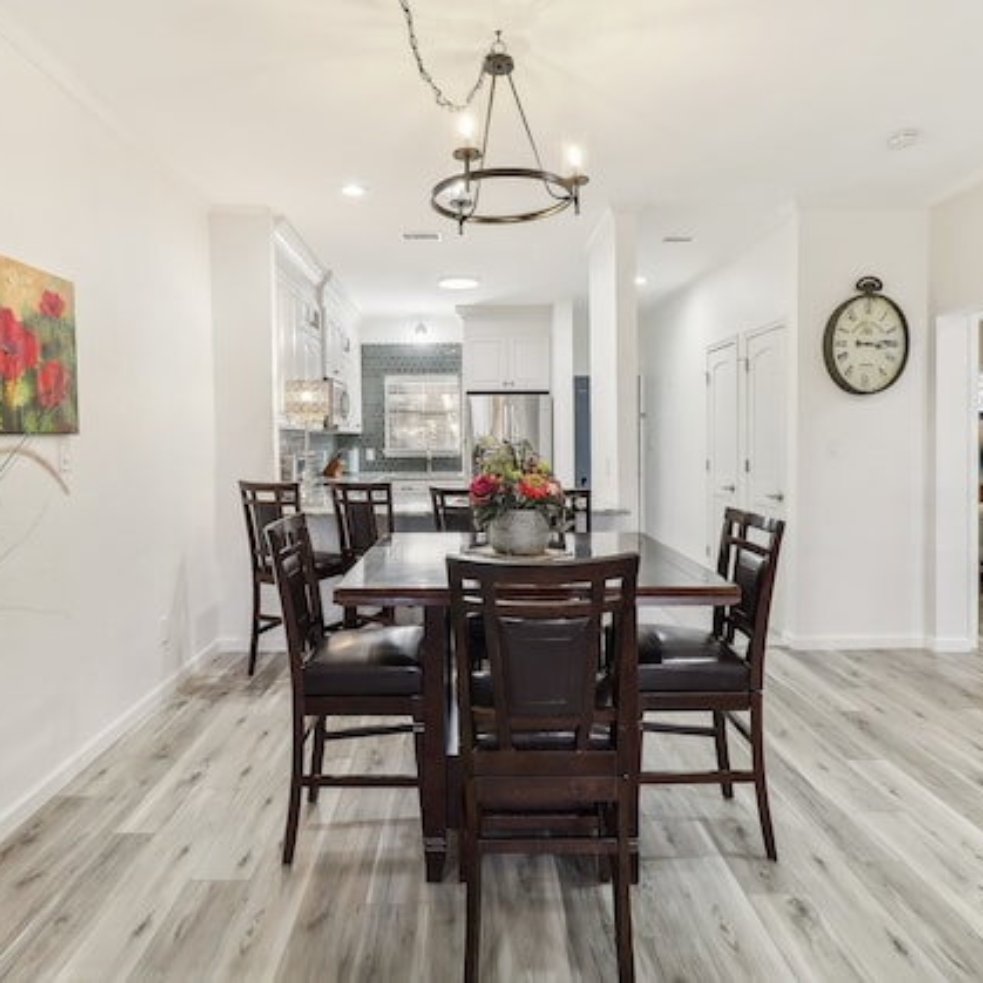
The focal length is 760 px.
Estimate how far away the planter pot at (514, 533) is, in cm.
255.1
